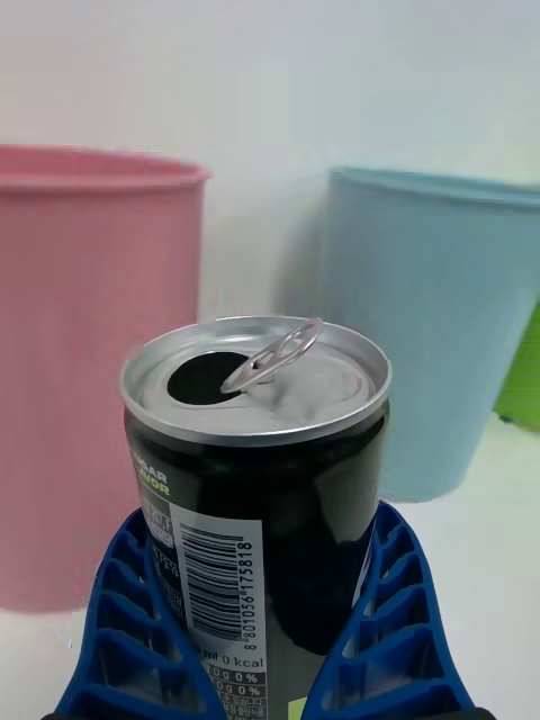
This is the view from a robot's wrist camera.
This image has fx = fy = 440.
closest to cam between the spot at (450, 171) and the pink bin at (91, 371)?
the pink bin at (91, 371)
